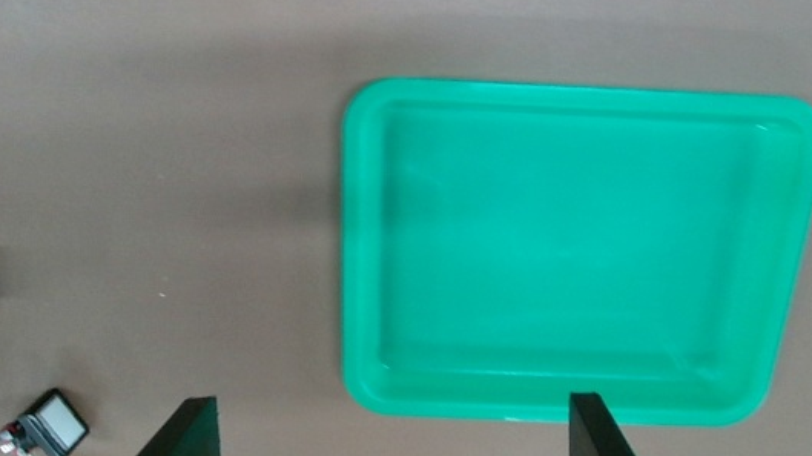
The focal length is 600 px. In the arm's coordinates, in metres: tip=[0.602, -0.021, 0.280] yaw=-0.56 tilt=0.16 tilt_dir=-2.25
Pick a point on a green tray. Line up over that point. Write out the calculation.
Green tray: pixel (554, 240)
Spot straight below the gripper: (421, 163)
Gap right in the image ~ 0.100 m
Gap up in the image ~ -0.062 m
Image right, in the arm's axes = (cos(yaw), sin(yaw)) = (cos(-0.56), sin(-0.56)) = (0.847, -0.531)
Image up, in the arm's axes = (-sin(yaw), cos(yaw)) = (0.531, 0.847)
Move = gap right * image right + gap up * image up = 0.100 * (0.847, -0.531) + (-0.062) * (0.531, 0.847) = (0.052, -0.106) m
Goal = tip + move = (0.602, -0.021) + (0.052, -0.106) = (0.654, -0.127) m
Distance to move = sqrt(0.052**2 + (-0.106)**2) = 0.118 m
Already lined up (within 0.02 m)? 0.118 >= 0.02, so no
